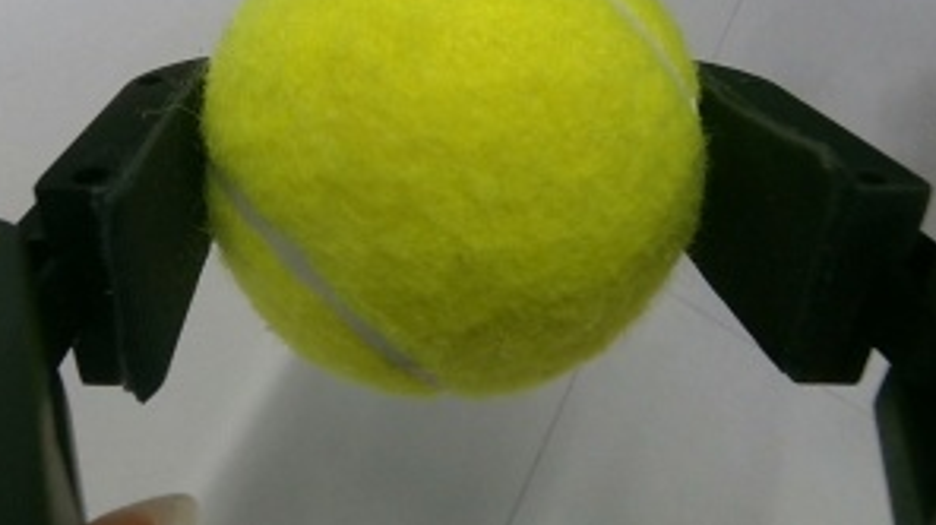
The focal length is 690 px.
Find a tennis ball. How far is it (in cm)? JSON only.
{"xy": [450, 128], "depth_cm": 7.7}
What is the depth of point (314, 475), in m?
0.156
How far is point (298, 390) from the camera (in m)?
0.165
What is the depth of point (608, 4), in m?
0.085
